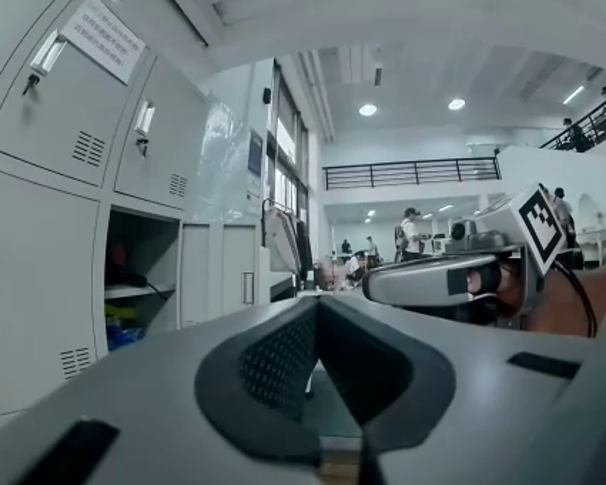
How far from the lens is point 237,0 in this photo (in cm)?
89.1

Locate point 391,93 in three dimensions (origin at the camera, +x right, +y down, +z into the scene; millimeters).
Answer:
(2227, -3628, 4260)

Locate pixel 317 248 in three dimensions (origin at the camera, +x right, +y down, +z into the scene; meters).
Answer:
(0.387, 0.182, 5.914)

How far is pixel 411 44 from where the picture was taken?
2.788 meters

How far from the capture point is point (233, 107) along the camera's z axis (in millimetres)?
1616

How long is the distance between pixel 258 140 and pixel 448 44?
4.312 meters

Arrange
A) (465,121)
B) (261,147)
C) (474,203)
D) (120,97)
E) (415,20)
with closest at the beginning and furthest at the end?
(120,97), (415,20), (261,147), (465,121), (474,203)

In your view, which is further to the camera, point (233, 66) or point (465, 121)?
point (465, 121)

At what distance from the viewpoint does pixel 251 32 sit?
1.051m

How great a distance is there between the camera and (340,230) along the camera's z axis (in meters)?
6.537

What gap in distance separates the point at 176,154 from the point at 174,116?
0.415ft

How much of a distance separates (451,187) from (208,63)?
6961mm

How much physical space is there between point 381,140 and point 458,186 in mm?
2850

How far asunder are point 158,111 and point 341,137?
21.830 feet

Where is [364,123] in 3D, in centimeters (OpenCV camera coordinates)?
(185.6, -351.9, 562.3)

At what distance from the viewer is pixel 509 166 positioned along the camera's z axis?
4840 mm

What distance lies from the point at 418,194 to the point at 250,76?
5795 millimetres

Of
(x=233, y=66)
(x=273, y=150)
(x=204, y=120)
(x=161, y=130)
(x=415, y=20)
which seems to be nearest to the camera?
(x=161, y=130)

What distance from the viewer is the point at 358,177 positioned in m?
6.237

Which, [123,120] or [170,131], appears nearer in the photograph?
[123,120]

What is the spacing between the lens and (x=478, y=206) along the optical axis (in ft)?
18.634

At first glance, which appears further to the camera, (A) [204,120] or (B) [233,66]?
(B) [233,66]

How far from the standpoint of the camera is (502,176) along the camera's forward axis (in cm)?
516.4
